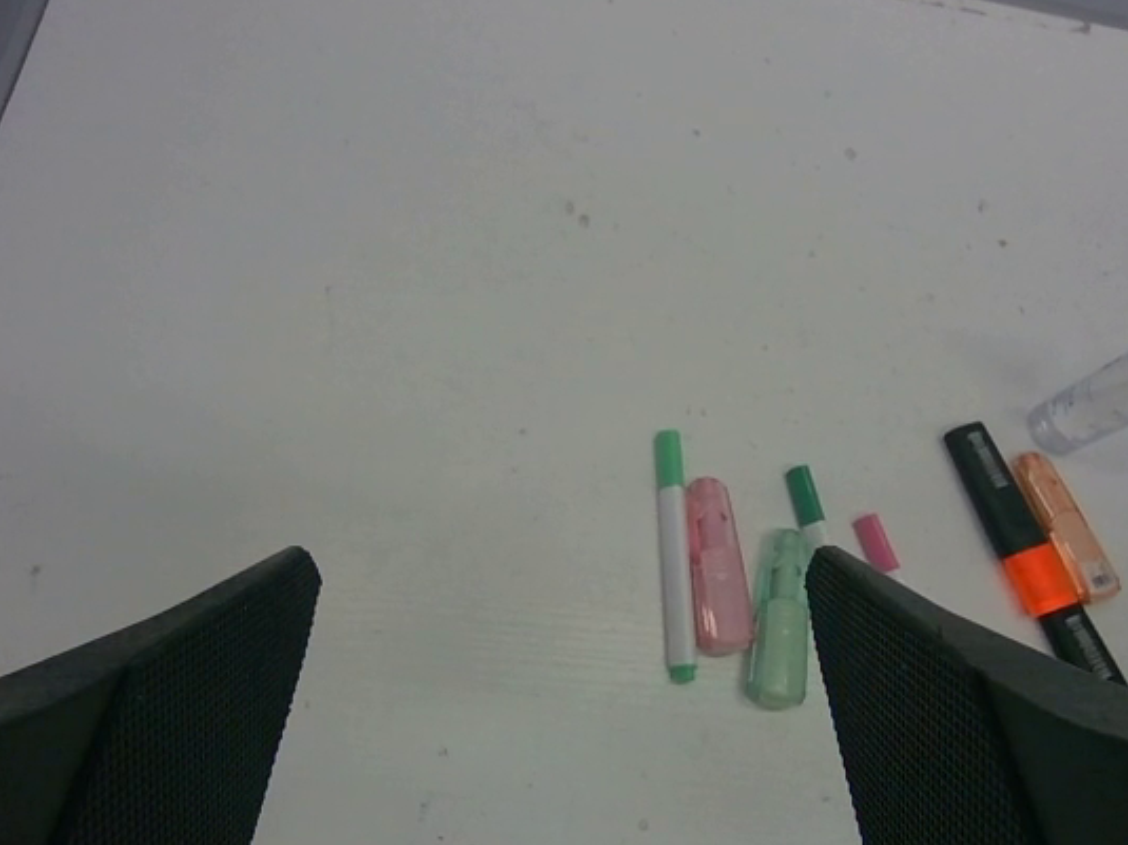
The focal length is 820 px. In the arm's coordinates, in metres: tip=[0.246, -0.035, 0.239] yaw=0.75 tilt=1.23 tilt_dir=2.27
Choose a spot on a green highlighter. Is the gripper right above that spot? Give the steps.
Green highlighter: at (779, 622)
Spot straight below the gripper: (492, 718)
Error right in the image ≈ 0.133 m
Error up in the image ≈ 0.044 m
Image right, in the arm's axes = (cos(yaw), sin(yaw)) = (cos(0.75), sin(0.75)) = (0.732, 0.682)
Image up, in the arm's axes = (-sin(yaw), cos(yaw)) = (-0.682, 0.732)
Move = error right * image right + error up * image up = 0.133 * (0.732, 0.682) + 0.044 * (-0.682, 0.732) = (0.067, 0.123) m
Target = tip + move = (0.246, -0.035) + (0.067, 0.123) = (0.313, 0.088) m
Distance to move = sqrt(0.067^2 + 0.123^2) = 0.140 m
Lined up (within 0.02 m)? 0.140 >= 0.02, so no
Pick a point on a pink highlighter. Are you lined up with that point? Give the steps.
Pink highlighter: at (715, 567)
Spot straight below the gripper: (492, 718)
Error right in the image ≈ 0.102 m
Error up in the image ≈ 0.069 m
Image right, in the arm's axes = (cos(yaw), sin(yaw)) = (cos(0.75), sin(0.75)) = (0.732, 0.682)
Image up, in the arm's axes = (-sin(yaw), cos(yaw)) = (-0.682, 0.732)
Move = error right * image right + error up * image up = 0.102 * (0.732, 0.682) + 0.069 * (-0.682, 0.732) = (0.028, 0.120) m
Target = tip + move = (0.246, -0.035) + (0.028, 0.120) = (0.274, 0.085) m
Distance to move = sqrt(0.028^2 + 0.120^2) = 0.123 m
Lined up (within 0.02 m)? 0.123 >= 0.02, so no
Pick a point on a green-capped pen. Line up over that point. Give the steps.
Green-capped pen: at (673, 555)
Spot straight below the gripper: (492, 718)
Error right in the image ≈ 0.083 m
Error up in the image ≈ 0.076 m
Image right, in the arm's axes = (cos(yaw), sin(yaw)) = (cos(0.75), sin(0.75)) = (0.732, 0.682)
Image up, in the arm's axes = (-sin(yaw), cos(yaw)) = (-0.682, 0.732)
Move = error right * image right + error up * image up = 0.083 * (0.732, 0.682) + 0.076 * (-0.682, 0.732) = (0.009, 0.112) m
Target = tip + move = (0.246, -0.035) + (0.009, 0.112) = (0.255, 0.077) m
Distance to move = sqrt(0.009^2 + 0.112^2) = 0.112 m
Lined up already (within 0.02 m)? 0.112 >= 0.02, so no
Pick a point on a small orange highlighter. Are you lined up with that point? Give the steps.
Small orange highlighter: at (1070, 523)
Spot straight below the gripper: (492, 718)
Error right in the image ≈ 0.297 m
Error up in the image ≈ 0.100 m
Image right, in the arm's axes = (cos(yaw), sin(yaw)) = (cos(0.75), sin(0.75)) = (0.732, 0.682)
Image up, in the arm's axes = (-sin(yaw), cos(yaw)) = (-0.682, 0.732)
Move = error right * image right + error up * image up = 0.297 * (0.732, 0.682) + 0.100 * (-0.682, 0.732) = (0.149, 0.276) m
Target = tip + move = (0.246, -0.035) + (0.149, 0.276) = (0.395, 0.241) m
Distance to move = sqrt(0.149^2 + 0.276^2) = 0.314 m
Lined up (within 0.02 m)? 0.314 >= 0.02, so no
